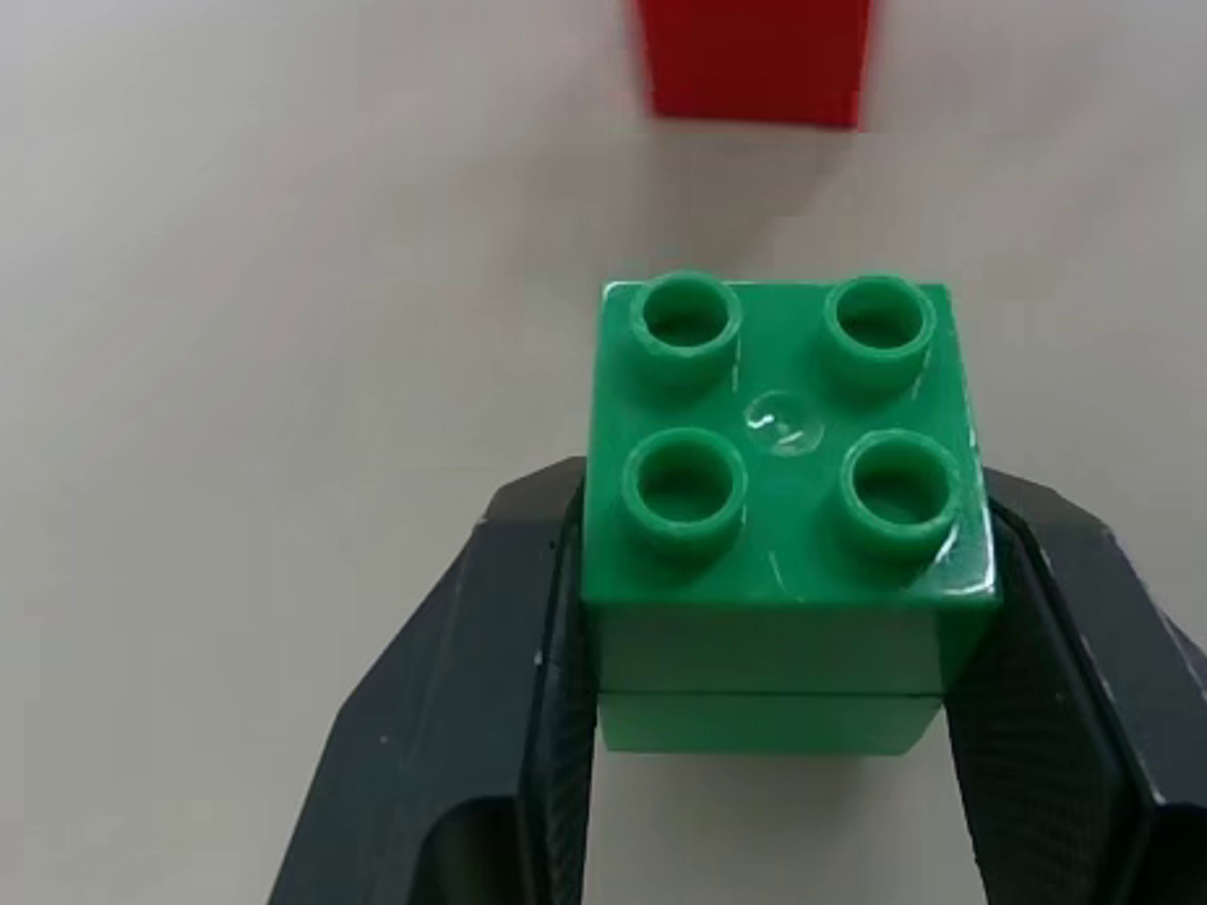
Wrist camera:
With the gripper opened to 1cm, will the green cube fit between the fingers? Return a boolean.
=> False
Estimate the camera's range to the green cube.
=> 7.9cm.
